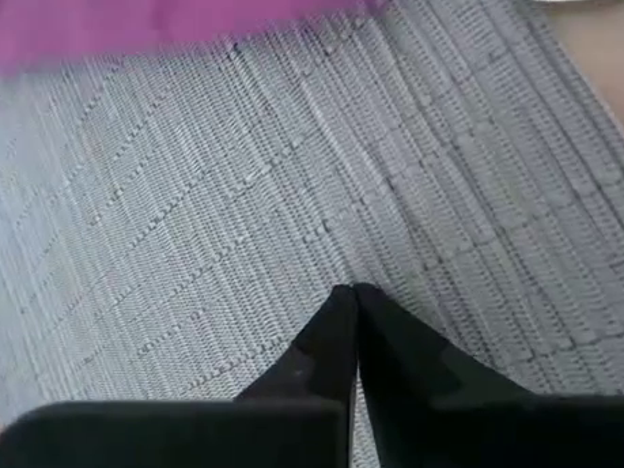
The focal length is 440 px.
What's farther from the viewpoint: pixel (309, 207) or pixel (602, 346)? pixel (309, 207)
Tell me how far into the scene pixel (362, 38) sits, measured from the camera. about 9.5 cm
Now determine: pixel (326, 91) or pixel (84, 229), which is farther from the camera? pixel (84, 229)
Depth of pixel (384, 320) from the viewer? about 8.4 cm
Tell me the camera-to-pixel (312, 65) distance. about 10.3 cm
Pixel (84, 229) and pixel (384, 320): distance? about 13.6 cm
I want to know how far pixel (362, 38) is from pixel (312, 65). about 1.4 cm
